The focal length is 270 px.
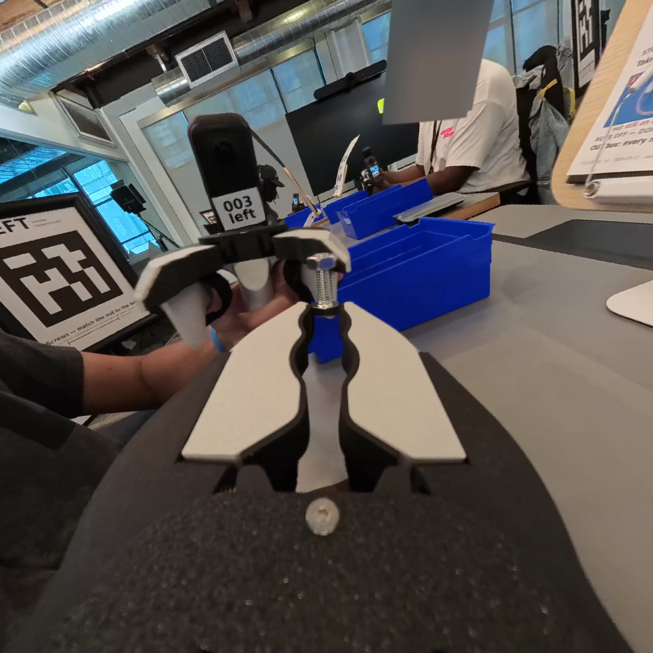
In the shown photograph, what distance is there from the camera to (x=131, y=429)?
1.531 ft

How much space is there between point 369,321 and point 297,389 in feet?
0.146

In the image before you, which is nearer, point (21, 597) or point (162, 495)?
point (162, 495)

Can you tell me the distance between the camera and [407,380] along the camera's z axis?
0.083 meters

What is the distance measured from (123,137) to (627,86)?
18.422 ft

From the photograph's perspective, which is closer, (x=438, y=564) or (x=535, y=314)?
(x=438, y=564)

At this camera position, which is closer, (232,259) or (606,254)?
(232,259)

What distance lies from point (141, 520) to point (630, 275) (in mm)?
489

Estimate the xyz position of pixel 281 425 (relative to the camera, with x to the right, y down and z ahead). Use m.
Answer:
(-0.011, 0.025, 0.069)

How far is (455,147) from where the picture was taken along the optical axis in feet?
3.414

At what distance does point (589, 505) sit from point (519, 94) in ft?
5.172

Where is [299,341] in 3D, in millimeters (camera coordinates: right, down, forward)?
(-10, 5, 100)

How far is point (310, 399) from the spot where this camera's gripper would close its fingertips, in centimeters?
23.0

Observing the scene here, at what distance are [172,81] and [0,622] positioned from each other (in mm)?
4948

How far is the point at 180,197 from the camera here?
4633mm

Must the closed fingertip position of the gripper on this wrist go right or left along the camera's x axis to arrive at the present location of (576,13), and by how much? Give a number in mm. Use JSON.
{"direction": "right", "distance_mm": 740}

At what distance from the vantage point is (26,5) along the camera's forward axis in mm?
2438

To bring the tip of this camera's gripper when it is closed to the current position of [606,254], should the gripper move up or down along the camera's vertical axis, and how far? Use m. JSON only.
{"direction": "up", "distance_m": 0.090}

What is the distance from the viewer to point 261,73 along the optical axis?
408.5 cm

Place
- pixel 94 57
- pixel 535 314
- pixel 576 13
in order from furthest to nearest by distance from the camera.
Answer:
pixel 94 57
pixel 576 13
pixel 535 314

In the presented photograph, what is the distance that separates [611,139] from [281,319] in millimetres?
330

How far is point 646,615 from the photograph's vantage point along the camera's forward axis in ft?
0.410

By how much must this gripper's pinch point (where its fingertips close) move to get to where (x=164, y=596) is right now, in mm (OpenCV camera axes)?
(-23, 49, -103)

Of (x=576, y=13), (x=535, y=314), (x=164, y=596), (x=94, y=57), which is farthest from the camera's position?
(x=94, y=57)

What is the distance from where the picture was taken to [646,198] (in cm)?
19.8

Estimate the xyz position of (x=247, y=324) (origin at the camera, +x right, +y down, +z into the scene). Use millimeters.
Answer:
(-67, -2, 232)

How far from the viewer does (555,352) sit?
269 millimetres
